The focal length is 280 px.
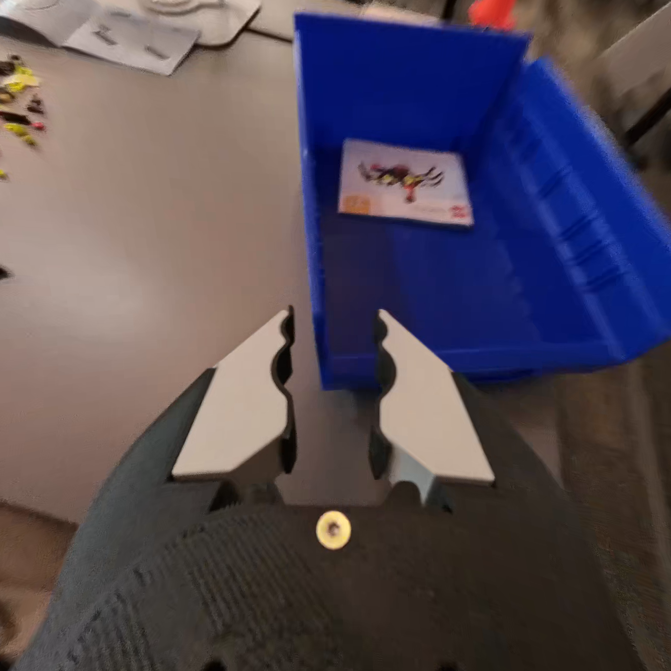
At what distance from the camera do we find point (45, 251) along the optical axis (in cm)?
23.3

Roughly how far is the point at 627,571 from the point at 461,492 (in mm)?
1251

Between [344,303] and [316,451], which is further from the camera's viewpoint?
[344,303]

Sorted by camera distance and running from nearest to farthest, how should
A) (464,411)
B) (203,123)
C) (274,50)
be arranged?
(464,411), (203,123), (274,50)

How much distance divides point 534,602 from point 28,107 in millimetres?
513

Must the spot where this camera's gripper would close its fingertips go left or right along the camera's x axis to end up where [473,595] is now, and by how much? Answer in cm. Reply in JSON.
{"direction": "right", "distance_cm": 2.1}

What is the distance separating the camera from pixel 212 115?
323 millimetres

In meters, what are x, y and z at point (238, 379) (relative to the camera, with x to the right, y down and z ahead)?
(-0.030, 0.014, 0.088)

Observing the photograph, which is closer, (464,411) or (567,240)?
(464,411)

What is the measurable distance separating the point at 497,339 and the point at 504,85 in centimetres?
24.7

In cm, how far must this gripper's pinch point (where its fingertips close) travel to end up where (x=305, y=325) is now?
8.1

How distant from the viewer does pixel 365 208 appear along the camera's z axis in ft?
0.910

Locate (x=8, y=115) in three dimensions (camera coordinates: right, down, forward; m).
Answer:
(-0.326, -0.220, 0.281)

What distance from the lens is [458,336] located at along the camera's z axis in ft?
0.777

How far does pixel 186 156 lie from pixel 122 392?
24.6cm

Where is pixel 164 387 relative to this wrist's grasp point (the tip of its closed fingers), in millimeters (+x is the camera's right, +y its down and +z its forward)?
(-122, 51, 47)

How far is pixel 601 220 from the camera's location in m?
0.199

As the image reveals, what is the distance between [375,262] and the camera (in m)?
0.259

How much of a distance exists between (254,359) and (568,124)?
0.296m

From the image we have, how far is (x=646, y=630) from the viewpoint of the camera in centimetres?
74.2

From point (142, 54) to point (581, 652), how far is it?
0.572 meters

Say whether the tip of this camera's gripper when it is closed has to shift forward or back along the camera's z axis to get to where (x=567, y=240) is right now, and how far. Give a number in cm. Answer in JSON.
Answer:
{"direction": "forward", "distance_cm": 6.9}

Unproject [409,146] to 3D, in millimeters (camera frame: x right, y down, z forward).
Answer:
(84, -216, 321)

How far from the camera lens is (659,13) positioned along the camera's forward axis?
1411 millimetres

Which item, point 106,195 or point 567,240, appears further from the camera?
point 106,195

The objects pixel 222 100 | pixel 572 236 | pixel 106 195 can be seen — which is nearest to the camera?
pixel 572 236

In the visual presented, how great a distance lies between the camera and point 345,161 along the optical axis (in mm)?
299
